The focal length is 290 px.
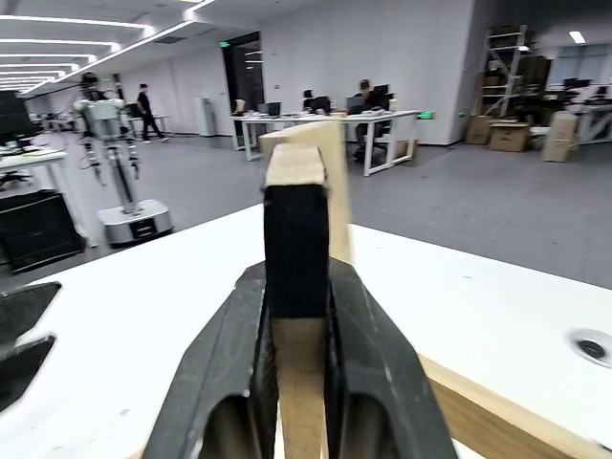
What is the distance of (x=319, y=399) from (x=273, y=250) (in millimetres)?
44

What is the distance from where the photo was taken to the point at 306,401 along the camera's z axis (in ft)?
0.251

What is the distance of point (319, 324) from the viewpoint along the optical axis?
2.59 inches

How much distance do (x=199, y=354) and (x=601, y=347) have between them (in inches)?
15.81

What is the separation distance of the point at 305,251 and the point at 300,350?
0.95 inches

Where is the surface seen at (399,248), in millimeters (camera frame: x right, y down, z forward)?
(170, 0, 508)

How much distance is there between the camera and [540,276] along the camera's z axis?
0.398 metres

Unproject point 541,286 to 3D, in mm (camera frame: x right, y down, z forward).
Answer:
(312, 49, 379)

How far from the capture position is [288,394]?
7.5 centimetres

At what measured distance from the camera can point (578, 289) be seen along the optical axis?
1.214 ft

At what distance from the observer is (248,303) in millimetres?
71

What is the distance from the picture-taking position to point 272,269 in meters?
0.064

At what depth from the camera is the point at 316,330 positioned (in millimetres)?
66
